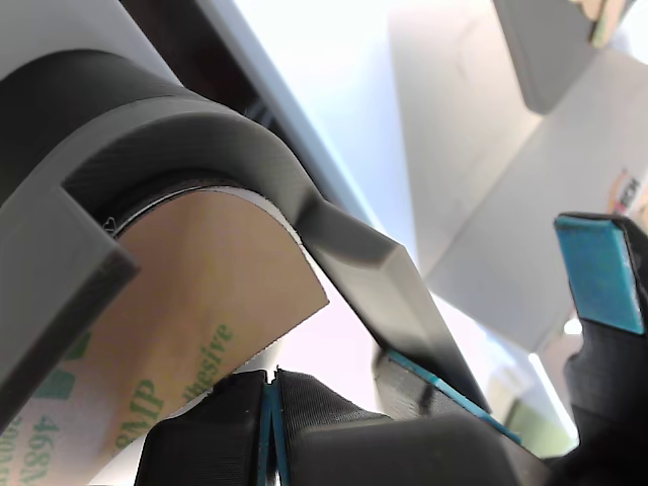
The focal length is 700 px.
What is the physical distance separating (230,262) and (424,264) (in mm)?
244

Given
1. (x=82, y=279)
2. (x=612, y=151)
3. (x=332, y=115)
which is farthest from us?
(x=612, y=151)

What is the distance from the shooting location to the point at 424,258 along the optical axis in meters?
0.352

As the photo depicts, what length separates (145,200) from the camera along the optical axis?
0.104 m

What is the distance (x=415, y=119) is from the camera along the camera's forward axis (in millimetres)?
299

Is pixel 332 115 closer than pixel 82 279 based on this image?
No

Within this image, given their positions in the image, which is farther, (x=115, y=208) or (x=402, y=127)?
(x=402, y=127)

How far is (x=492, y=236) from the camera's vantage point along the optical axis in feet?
1.161

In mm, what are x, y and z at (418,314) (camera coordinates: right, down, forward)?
(16, 11, 138)

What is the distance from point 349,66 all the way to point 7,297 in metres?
0.196

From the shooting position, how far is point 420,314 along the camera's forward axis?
0.139 metres

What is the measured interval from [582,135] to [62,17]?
0.976 ft

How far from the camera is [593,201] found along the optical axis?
0.337 m

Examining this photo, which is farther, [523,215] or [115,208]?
[523,215]

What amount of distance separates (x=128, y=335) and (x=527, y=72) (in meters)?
0.289

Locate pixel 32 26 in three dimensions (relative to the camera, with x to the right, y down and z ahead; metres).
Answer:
(-0.068, -0.052, 0.133)

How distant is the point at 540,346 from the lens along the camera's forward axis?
1.036 feet

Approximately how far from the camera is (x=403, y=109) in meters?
0.290

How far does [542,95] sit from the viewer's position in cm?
35.9

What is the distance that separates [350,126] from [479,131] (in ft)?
0.296

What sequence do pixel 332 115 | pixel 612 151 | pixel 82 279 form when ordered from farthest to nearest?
pixel 612 151, pixel 332 115, pixel 82 279

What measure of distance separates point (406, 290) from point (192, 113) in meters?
0.052

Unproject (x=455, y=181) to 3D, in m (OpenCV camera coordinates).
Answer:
(0.059, -0.038, 0.339)
